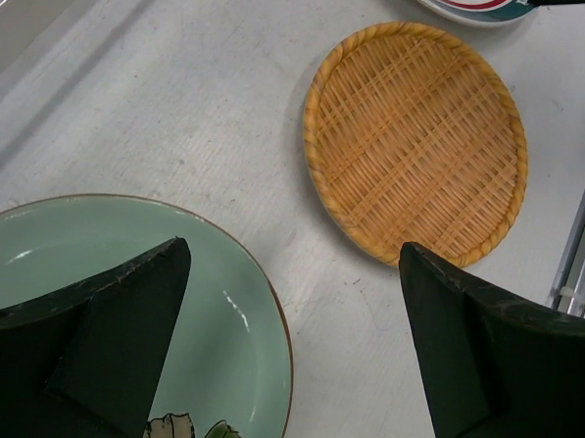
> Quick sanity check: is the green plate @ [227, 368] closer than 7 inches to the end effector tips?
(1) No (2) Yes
(2)
